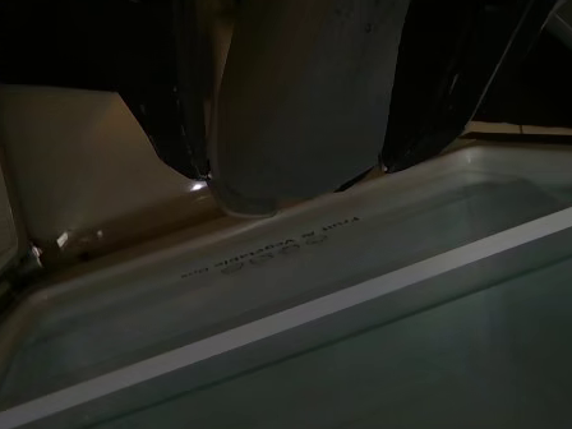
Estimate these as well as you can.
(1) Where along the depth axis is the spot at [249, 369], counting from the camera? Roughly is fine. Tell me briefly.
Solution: It's 0.29 m away.
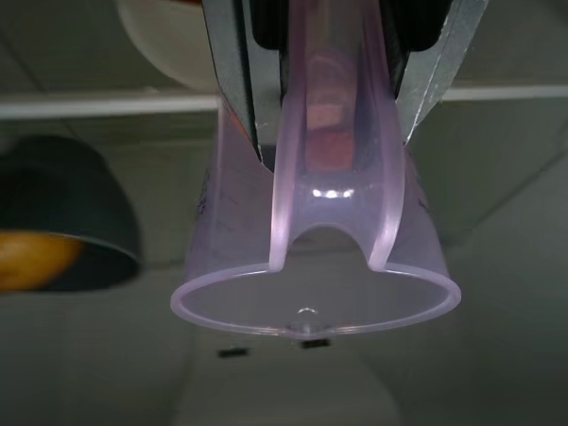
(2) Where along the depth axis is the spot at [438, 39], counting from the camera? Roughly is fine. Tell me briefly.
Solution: It's 0.06 m away.
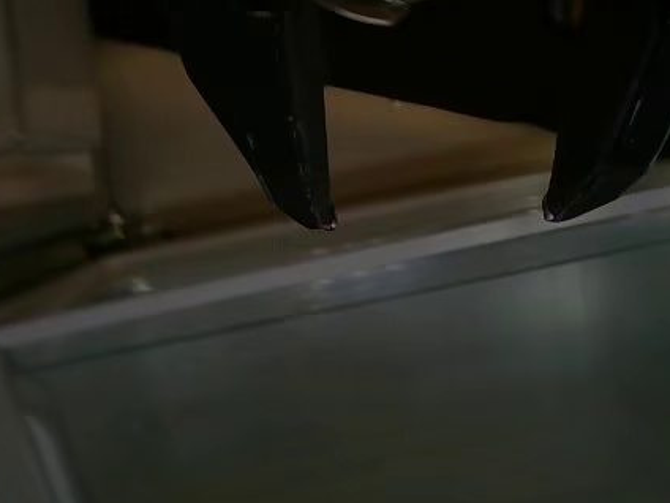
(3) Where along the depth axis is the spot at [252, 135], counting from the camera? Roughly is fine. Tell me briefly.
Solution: It's 0.08 m away.
